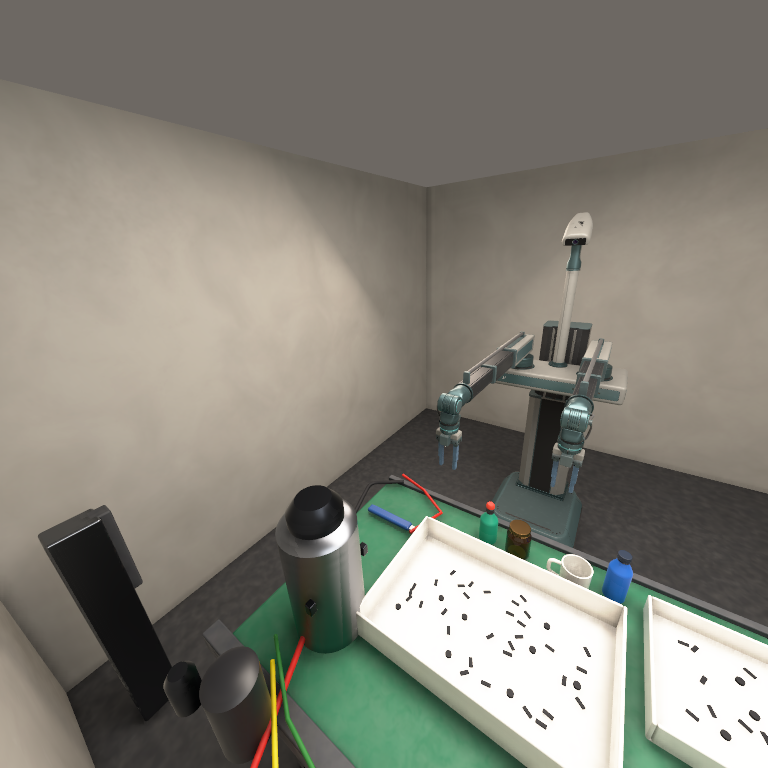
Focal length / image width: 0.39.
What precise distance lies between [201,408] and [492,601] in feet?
5.022

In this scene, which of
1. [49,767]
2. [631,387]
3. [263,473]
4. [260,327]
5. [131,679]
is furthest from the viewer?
[631,387]

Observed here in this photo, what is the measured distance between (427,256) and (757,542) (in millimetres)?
3109

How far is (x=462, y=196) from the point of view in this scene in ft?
9.299

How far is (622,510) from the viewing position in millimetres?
2227

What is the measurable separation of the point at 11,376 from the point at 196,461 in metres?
0.783

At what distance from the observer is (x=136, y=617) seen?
1.202 meters

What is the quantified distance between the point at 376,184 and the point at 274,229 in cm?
103.8

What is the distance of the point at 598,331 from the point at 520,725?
2.615m

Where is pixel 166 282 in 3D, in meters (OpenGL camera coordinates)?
(-0.963, 0.449, -1.442)

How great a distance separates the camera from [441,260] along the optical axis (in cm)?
313.1

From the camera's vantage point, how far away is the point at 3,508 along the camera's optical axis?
3.801 feet

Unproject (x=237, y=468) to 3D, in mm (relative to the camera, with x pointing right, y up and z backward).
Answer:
(-857, -494, -1905)

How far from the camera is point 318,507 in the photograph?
74.9cm

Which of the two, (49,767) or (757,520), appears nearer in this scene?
(49,767)

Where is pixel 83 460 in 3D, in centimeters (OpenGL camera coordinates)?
(-121.6, -30.9, -131.8)

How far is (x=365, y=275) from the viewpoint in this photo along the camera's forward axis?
251.9 centimetres

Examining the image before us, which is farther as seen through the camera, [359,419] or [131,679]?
[359,419]

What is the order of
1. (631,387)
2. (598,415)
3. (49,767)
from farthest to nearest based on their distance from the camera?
(598,415), (631,387), (49,767)

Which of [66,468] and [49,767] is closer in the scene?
[49,767]

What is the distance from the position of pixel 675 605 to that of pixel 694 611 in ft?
0.135

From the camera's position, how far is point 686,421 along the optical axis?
2.442 meters

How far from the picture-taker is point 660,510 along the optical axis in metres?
2.211
